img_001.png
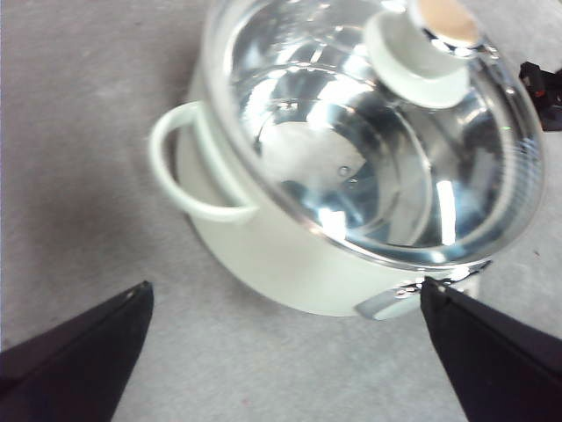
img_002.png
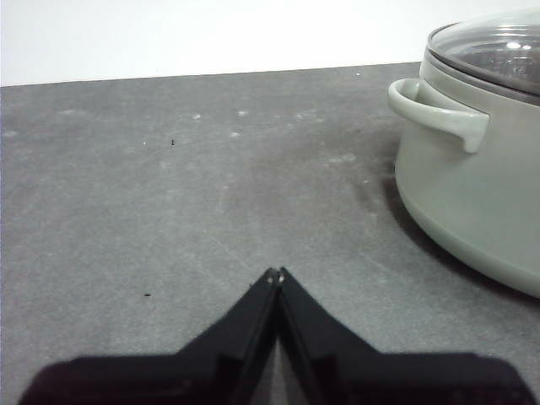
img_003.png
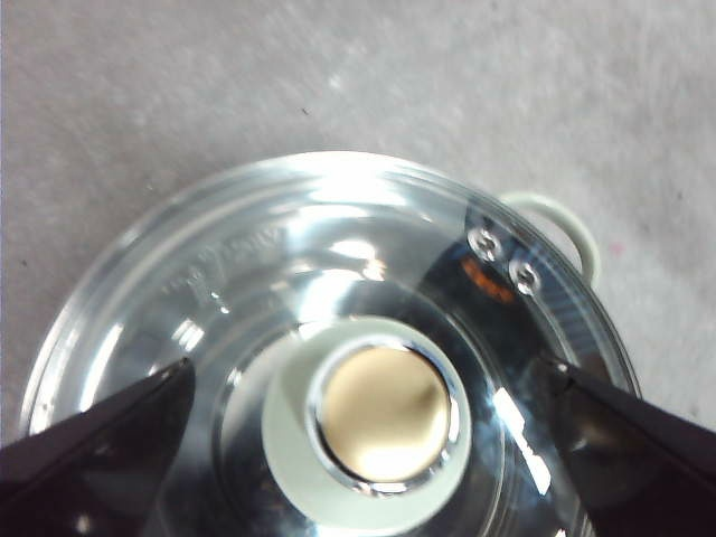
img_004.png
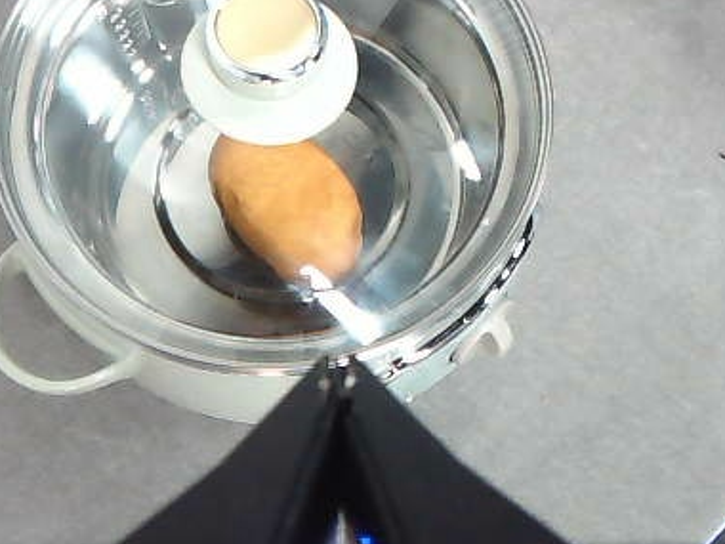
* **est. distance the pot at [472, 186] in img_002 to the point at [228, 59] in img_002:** 0.558 m.
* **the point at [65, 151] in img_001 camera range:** 0.318 m.
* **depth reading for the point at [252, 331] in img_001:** 0.306 m.
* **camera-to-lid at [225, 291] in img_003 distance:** 0.252 m.
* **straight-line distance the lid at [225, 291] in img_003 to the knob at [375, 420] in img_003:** 0.130 m.
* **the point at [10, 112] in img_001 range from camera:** 0.317 m.
